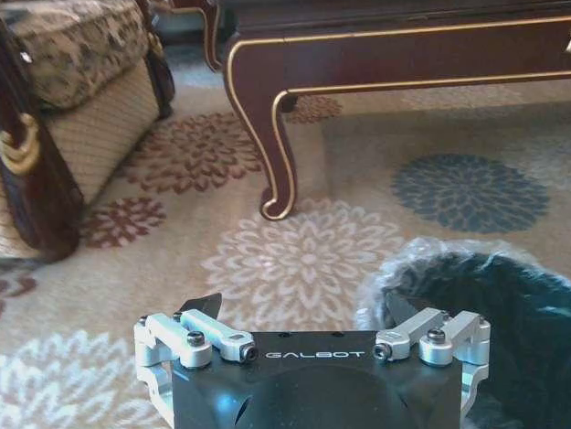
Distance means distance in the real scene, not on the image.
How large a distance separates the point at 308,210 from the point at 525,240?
488 mm

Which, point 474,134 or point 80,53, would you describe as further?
point 474,134

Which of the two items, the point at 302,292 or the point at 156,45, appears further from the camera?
the point at 156,45

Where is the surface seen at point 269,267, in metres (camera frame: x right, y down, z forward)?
(-0.033, 0.113, 0.767)

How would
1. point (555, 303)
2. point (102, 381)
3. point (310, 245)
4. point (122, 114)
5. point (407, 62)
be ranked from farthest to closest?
point (122, 114)
point (310, 245)
point (407, 62)
point (102, 381)
point (555, 303)

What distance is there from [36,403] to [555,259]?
97.9 centimetres

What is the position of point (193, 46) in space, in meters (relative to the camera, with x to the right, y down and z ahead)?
(-0.646, -1.177, 2.517)

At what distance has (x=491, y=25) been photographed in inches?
24.37

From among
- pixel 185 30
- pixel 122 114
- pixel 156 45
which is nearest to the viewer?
pixel 122 114

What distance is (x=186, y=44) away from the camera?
8.299 ft

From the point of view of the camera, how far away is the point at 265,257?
31.17 inches

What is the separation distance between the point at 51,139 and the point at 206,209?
37.9cm

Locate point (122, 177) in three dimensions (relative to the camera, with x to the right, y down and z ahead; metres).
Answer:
(-0.509, -0.114, 1.123)

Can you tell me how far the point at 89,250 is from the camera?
33.70 inches

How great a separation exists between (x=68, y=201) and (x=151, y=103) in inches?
24.90

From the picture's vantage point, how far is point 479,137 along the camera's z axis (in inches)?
45.60

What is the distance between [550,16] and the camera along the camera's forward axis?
2.002 ft

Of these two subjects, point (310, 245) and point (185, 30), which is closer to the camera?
point (310, 245)

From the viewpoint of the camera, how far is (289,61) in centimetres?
66.6

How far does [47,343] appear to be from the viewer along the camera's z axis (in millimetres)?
652

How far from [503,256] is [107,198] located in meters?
0.998

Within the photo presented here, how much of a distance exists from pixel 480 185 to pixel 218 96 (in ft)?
3.884

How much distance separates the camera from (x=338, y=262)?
0.765 metres
